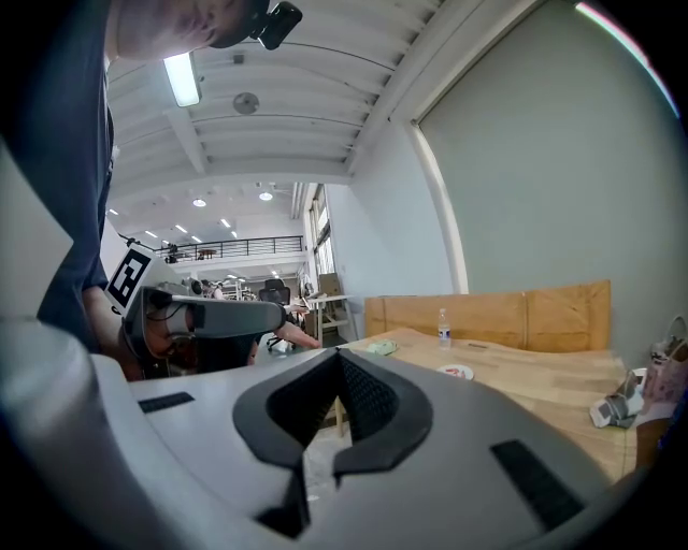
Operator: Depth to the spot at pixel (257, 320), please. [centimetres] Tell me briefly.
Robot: In camera coordinates, the spot at pixel (257, 320) has a depth of 13.0cm.
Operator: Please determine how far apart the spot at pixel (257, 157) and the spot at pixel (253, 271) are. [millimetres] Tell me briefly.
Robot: The 3D distance between the spot at pixel (257, 157) and the spot at pixel (253, 271) comes to 6251mm.
